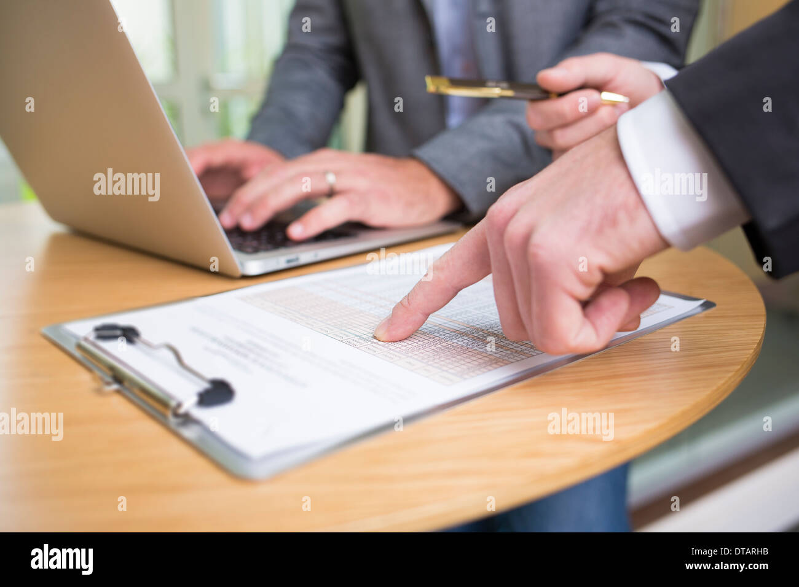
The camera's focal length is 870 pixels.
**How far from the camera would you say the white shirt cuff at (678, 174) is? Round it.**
38 centimetres

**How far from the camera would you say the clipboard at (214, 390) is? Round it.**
36 centimetres

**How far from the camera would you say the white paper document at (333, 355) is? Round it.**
41 centimetres

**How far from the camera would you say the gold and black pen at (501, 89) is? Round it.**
59 centimetres

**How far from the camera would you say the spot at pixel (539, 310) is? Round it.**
38 centimetres

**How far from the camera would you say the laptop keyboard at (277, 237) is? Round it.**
64 centimetres

